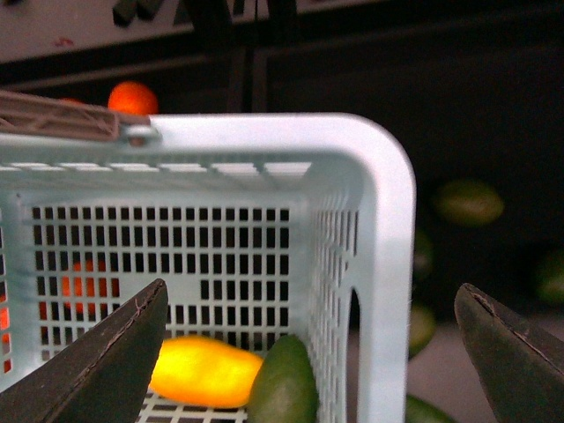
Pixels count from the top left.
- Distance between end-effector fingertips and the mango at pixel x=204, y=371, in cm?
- 26.5 centimeters.
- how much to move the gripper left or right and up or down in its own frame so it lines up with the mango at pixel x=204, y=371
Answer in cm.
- Left 8.0 centimeters; down 21.6 centimeters.
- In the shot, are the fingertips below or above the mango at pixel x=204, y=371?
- Above.
